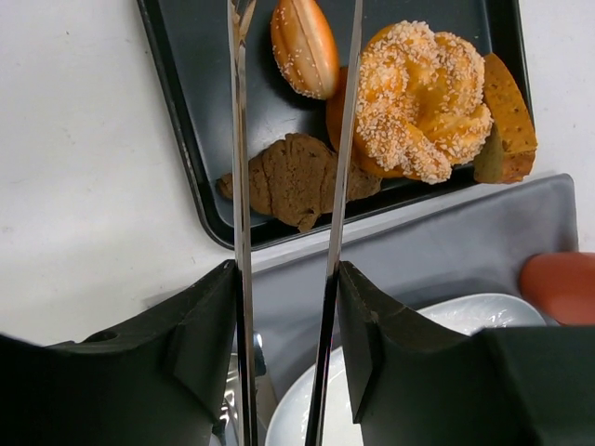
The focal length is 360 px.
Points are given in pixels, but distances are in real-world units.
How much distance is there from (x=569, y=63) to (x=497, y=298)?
0.908 ft

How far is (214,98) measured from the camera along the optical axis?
0.974 ft

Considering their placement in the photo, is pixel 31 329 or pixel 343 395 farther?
pixel 343 395

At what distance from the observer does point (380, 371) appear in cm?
6.7

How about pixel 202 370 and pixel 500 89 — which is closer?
pixel 202 370

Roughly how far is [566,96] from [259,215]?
37.3 cm

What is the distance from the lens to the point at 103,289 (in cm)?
28.6

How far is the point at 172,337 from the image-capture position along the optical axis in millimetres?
75

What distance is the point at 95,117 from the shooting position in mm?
273

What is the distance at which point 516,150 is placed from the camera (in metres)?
0.273

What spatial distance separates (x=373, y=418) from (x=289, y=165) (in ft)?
0.713

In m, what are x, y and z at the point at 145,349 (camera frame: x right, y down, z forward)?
(-0.026, 0.021, 0.062)

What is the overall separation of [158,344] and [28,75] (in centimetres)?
28.7

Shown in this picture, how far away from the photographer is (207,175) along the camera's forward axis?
0.300m

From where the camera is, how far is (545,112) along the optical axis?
398 mm

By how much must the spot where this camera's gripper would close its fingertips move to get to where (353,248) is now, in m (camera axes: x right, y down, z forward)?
(0.055, 0.002, 0.185)

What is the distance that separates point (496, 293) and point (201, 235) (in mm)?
315

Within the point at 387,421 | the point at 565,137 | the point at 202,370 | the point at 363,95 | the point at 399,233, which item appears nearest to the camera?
the point at 387,421

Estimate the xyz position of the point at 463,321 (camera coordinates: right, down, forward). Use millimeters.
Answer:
(167, 95, 369)

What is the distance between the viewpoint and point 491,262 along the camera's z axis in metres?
0.385

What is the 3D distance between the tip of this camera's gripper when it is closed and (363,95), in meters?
0.159

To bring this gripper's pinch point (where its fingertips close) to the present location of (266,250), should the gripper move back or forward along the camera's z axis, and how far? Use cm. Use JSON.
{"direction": "forward", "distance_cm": 17.2}

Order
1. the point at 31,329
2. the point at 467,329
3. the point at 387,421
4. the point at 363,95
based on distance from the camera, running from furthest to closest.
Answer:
the point at 467,329 > the point at 31,329 > the point at 363,95 > the point at 387,421

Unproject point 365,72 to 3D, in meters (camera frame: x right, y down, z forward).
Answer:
(0.046, -0.109, 0.254)

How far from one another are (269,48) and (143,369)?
301 mm

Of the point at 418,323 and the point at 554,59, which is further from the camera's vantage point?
the point at 554,59

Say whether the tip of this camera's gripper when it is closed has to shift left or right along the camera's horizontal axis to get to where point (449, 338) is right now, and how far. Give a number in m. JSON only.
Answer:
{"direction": "right", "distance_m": 0.035}
